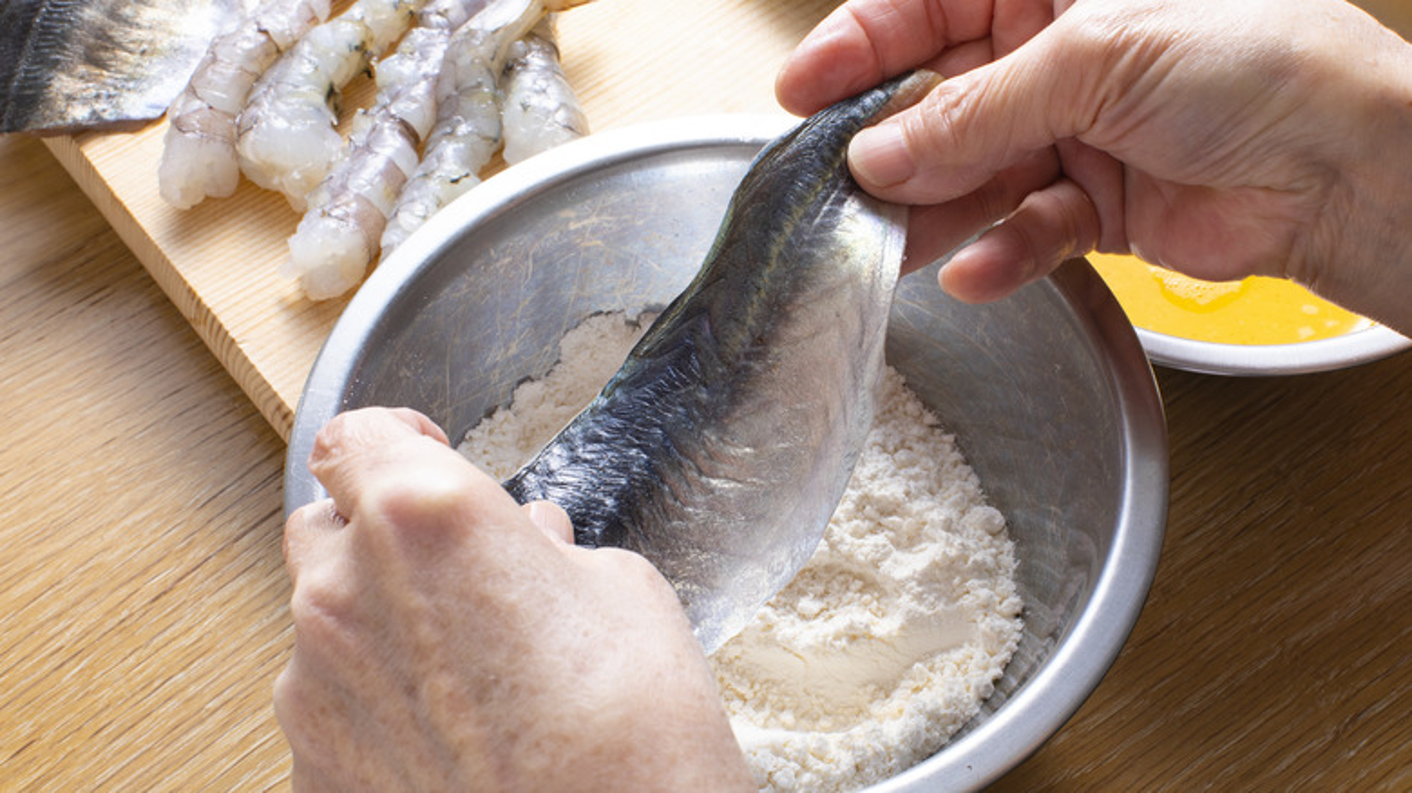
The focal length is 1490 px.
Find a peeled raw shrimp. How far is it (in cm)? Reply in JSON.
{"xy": [538, 98], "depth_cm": 42.3}
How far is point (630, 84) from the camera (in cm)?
45.5
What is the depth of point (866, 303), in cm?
30.7
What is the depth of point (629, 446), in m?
0.300
